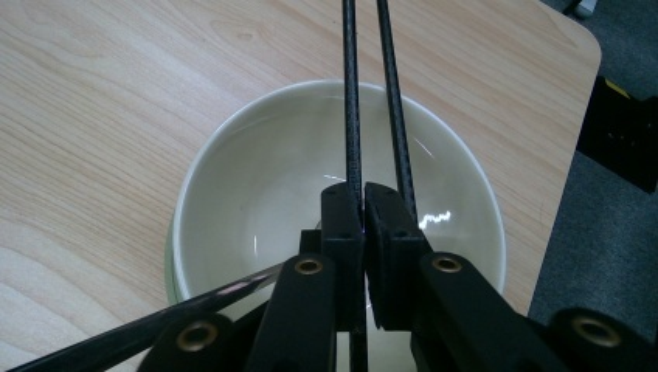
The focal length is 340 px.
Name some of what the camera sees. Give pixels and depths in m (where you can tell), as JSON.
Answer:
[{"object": "empty bowl", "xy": [256, 171], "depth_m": 0.158}, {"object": "dark glossy rod", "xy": [155, 330]}]

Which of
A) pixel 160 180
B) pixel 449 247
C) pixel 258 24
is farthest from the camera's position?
pixel 258 24

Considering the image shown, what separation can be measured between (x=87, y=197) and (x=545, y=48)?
335 millimetres

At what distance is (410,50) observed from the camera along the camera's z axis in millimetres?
242

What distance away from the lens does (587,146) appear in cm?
109.5

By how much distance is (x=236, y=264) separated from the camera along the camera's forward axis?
16.6 cm

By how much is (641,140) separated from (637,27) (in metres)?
0.560

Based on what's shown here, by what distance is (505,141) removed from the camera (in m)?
0.233

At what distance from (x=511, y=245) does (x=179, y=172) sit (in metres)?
0.203

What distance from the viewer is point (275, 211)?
18.3 centimetres

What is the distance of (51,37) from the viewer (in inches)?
7.62

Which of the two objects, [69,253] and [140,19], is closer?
[69,253]

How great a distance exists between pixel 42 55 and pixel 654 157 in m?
1.567

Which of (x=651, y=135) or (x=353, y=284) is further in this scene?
(x=651, y=135)

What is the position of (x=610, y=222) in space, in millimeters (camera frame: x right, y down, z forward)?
(874, 109, 1032)

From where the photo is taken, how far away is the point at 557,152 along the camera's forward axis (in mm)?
239

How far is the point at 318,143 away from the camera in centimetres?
16.3

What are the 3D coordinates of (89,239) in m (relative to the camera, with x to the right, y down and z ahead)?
(-0.119, 0.026, 0.166)
